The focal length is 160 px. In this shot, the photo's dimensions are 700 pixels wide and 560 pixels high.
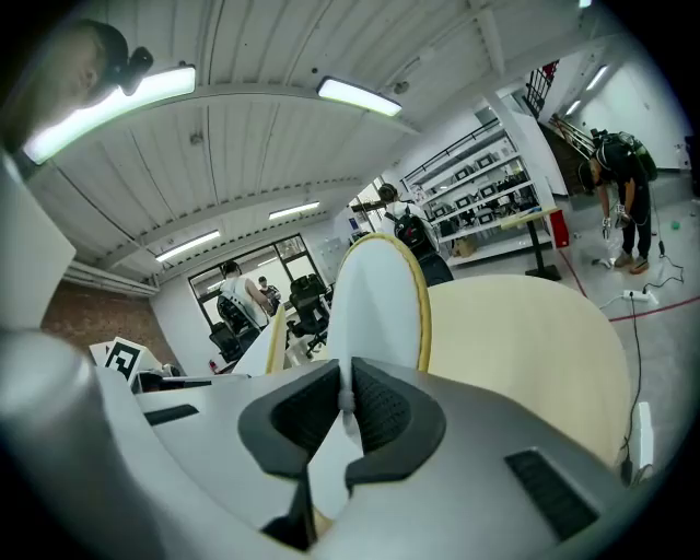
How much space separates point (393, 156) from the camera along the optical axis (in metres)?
3.45

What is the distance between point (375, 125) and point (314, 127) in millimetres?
1220

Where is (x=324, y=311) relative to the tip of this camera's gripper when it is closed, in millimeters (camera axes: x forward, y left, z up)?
(2599, 328, -512)

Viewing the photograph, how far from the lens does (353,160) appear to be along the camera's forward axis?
336.2cm

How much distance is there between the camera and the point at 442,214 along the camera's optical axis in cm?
297.4

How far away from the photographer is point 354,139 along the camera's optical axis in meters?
2.60

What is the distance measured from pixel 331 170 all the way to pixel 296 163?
104.9 cm

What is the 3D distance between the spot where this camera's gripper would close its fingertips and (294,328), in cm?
271.9

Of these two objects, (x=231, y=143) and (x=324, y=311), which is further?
(x=324, y=311)

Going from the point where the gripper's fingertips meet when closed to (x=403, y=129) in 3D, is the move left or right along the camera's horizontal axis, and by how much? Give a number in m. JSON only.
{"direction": "right", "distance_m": 1.114}

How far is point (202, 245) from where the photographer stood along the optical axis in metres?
3.43

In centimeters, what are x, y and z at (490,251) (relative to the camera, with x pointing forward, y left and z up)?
(251.5, -276.9, 49.7)

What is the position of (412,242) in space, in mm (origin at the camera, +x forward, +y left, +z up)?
(1517, -664, 340)

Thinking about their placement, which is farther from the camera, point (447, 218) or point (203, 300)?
point (203, 300)

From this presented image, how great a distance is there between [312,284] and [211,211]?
91.43 inches

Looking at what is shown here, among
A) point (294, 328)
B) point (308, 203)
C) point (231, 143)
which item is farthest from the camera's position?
point (308, 203)

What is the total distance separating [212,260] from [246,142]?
12.253ft

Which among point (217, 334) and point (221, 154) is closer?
point (221, 154)

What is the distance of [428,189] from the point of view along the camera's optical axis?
3106 millimetres

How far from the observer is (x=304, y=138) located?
6.843 ft

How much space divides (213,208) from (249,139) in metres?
1.52

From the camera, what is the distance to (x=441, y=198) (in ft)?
9.77

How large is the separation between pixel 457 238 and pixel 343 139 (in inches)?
116.38

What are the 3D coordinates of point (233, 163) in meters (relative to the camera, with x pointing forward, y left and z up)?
(1.846, 1.604, 1.649)

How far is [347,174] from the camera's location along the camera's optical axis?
3.93 metres

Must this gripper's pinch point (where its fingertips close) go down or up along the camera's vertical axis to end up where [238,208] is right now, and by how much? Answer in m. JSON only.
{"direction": "up", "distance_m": 1.364}

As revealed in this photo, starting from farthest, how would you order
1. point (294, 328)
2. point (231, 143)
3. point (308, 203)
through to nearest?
1. point (308, 203)
2. point (294, 328)
3. point (231, 143)
